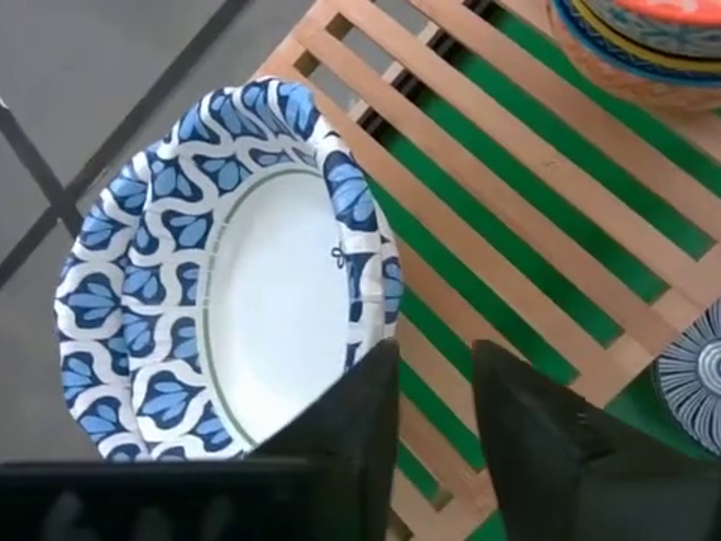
What is the Euclidean distance between the spot at (317, 51) and the spot at (78, 277)? (in millimetres) A rough figure will do. 170
need distance the spot located at (232, 271) to the spot at (511, 377)
(in millimetres) A rough figure will do. 196
How far from the camera would you say the spot located at (232, 271) is? (in millimetres) A rough figure will do. 255
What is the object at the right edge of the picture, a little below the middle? It is a round, bowl-like item with black and white stripes radiating from its centre, partly cut off by the edge.
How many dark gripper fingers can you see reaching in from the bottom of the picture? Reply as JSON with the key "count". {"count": 2}
Estimate the distance that separates the spot at (26, 81) and the spot at (328, 454). (in millimetres) A rough figure will do. 2178
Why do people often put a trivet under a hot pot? To protect the table from heat.
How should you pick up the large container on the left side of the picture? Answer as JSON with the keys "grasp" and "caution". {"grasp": "pinch the raised rim with one finger inside and one outside", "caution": "grip gently and lift slowly so the rim covering doesn't slip or the container tip"}
